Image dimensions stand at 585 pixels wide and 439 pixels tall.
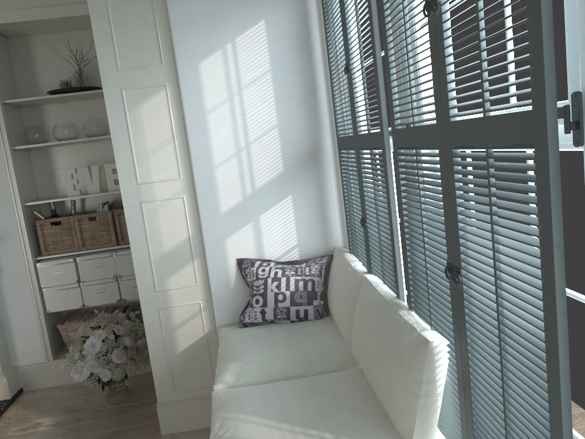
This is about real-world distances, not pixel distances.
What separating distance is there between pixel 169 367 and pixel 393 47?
218cm

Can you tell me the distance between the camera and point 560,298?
888mm

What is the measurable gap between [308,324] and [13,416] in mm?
2256

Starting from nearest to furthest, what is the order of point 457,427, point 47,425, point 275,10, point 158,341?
point 457,427
point 275,10
point 158,341
point 47,425

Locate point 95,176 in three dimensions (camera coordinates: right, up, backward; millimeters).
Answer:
(-1475, 319, -3797)

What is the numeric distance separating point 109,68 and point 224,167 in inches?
30.9

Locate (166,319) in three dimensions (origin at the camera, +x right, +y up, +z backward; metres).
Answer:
(-0.72, -0.57, -2.88)

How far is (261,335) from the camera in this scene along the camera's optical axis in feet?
8.37

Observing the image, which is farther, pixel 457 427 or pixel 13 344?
pixel 13 344

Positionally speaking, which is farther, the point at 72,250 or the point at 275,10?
the point at 72,250

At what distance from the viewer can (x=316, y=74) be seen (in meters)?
2.75

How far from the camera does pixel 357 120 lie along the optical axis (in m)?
2.16

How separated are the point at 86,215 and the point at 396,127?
111 inches

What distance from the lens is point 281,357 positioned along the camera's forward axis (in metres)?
2.25

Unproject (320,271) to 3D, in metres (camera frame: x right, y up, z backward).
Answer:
(0.15, -0.28, -2.74)

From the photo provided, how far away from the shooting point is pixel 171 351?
9.54ft

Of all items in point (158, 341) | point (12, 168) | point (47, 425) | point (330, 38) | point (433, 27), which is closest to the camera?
point (433, 27)

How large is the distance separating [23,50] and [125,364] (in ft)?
8.21

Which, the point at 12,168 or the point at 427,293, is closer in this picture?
the point at 427,293

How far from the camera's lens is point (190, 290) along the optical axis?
2.87m

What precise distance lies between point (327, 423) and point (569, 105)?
1234 mm

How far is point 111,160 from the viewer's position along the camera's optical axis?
403cm

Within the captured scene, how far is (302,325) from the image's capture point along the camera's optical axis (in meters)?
2.62
